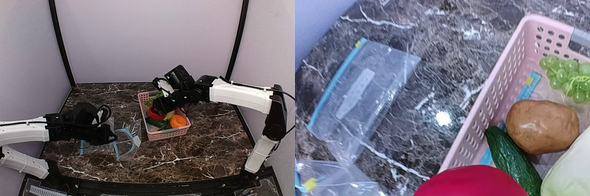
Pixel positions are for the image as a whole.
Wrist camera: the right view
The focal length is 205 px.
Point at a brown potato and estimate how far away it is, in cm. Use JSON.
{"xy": [542, 126], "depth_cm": 21.6}
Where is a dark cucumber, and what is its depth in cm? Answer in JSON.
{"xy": [514, 160], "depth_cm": 23.1}
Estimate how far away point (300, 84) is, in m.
0.391
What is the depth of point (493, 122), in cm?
26.7
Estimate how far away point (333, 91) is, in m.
0.352
